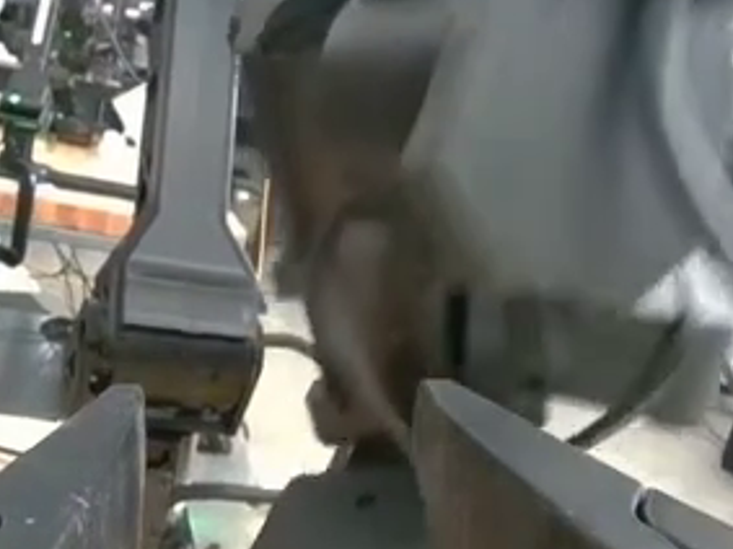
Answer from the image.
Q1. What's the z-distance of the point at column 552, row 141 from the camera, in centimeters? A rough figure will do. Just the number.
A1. 15

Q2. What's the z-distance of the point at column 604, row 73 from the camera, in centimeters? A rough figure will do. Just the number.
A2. 15

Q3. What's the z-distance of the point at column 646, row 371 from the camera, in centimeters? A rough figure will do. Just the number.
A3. 22

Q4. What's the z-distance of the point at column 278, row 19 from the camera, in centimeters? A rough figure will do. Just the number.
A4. 21

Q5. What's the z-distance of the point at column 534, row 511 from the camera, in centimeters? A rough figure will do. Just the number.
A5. 8

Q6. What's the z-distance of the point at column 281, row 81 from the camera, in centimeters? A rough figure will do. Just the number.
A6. 21

